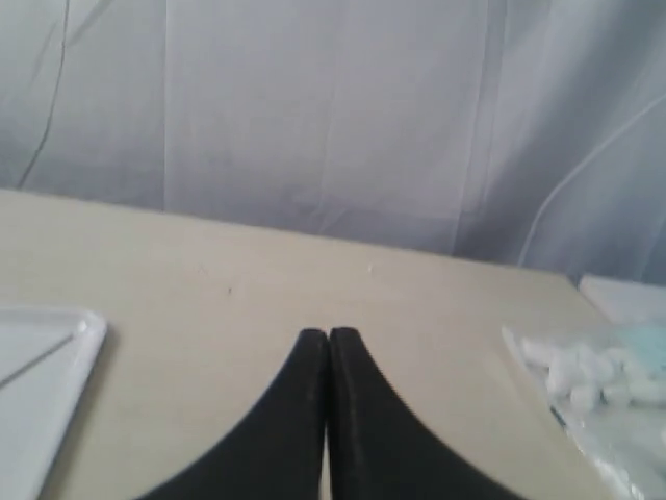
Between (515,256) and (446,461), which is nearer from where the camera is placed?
(446,461)

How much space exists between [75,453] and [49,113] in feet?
1.993

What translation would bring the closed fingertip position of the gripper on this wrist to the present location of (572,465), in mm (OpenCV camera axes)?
(177, 141, 258)

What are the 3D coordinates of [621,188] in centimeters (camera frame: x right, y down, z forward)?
(41.2, -5.7, 73.4)

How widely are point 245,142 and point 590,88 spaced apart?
0.479 metres

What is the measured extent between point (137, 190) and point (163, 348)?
0.433m

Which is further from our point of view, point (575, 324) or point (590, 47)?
point (590, 47)

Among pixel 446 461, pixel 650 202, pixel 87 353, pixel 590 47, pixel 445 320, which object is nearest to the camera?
pixel 446 461

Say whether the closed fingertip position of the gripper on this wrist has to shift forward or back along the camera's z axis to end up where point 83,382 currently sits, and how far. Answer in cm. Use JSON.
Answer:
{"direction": "forward", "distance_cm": 26.0}

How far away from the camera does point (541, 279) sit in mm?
674

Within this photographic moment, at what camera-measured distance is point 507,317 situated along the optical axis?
1.873 feet

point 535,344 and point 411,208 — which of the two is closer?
point 535,344

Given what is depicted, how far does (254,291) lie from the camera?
0.549 meters

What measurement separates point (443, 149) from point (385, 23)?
18.9 cm

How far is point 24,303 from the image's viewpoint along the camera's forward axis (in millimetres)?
478

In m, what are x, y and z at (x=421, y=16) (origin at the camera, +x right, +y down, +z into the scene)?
(0.118, -0.276, 0.672)

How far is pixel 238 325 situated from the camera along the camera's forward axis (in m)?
0.486

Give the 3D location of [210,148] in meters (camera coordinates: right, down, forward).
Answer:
(-0.180, -0.120, 0.769)

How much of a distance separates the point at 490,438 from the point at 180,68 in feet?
2.008

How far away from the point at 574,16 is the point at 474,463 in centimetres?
55.7

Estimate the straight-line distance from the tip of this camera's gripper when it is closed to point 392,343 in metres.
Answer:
0.384

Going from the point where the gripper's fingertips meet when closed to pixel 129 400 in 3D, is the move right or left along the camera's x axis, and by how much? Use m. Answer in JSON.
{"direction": "left", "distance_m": 0.147}

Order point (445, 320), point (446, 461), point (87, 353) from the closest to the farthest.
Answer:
point (446, 461), point (87, 353), point (445, 320)

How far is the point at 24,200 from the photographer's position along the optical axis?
700 millimetres

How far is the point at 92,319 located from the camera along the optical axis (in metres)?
0.450

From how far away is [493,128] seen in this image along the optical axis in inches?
28.21

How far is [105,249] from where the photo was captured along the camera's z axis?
598mm
